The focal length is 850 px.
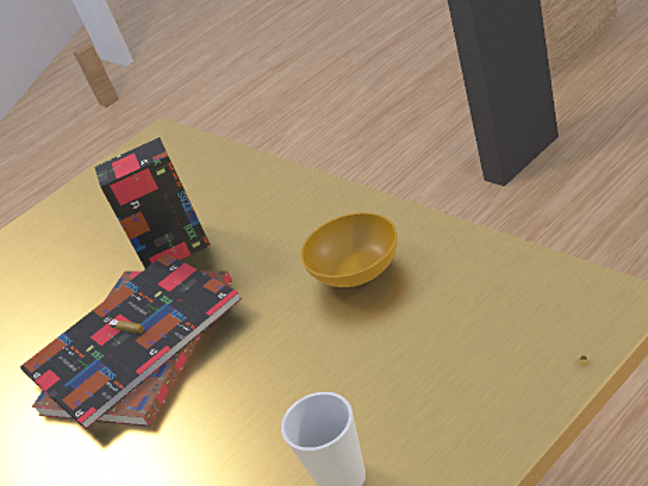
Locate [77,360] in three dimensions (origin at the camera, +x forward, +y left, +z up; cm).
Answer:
(103.6, 30.3, -14.5)

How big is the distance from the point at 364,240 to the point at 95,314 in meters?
0.362

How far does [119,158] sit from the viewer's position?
1143 mm

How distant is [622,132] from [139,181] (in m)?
1.779

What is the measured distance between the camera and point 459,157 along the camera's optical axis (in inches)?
103.62

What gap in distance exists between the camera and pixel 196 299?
1.064 metres

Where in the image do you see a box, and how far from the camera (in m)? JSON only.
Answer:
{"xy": [151, 203], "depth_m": 1.136}

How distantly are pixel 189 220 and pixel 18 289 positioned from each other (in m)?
0.302

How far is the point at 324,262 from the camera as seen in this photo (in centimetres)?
108.0

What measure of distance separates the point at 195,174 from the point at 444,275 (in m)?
0.523

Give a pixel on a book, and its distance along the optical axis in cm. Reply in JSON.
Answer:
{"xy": [122, 357], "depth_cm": 101.5}

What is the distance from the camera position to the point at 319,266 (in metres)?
1.071

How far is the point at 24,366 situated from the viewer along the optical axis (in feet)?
3.469

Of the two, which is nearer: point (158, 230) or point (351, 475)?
point (351, 475)

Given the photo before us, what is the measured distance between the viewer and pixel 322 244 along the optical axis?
3.576ft

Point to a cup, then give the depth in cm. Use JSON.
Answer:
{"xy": [319, 427], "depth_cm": 81.6}

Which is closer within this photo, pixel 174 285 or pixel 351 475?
pixel 351 475

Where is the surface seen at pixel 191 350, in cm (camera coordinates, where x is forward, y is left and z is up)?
(103.0, 16.2, -13.1)

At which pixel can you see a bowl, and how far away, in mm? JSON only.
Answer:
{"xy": [350, 250], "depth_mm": 1093}

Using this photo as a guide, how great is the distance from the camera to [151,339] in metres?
1.026
